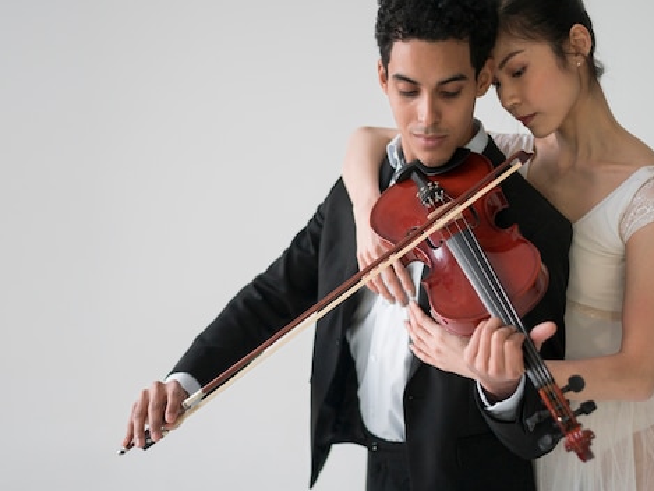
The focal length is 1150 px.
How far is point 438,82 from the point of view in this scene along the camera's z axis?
1.44 metres

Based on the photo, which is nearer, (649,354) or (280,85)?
(649,354)

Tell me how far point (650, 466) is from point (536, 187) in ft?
1.34

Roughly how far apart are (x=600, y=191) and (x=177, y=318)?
70.8 inches

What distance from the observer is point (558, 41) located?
150 cm

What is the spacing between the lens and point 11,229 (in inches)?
123

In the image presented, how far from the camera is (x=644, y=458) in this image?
1.58 metres

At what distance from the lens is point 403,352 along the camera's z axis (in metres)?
1.56

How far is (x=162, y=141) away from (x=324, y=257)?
152cm

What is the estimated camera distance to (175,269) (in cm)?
311

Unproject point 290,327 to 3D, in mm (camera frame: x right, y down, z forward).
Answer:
(-45, 102, 1442)

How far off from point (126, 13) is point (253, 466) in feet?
4.13

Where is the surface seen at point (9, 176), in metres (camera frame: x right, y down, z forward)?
(-0.86, -0.19, 3.10)

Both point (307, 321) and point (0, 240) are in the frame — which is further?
point (0, 240)

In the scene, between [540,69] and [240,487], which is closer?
[540,69]

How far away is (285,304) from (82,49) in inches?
62.6

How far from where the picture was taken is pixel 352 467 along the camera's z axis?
304cm

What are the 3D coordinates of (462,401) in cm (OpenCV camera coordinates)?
(17, 20, 148)

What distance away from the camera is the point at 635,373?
1381 millimetres

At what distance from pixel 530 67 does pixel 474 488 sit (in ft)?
1.78

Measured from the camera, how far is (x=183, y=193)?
122 inches
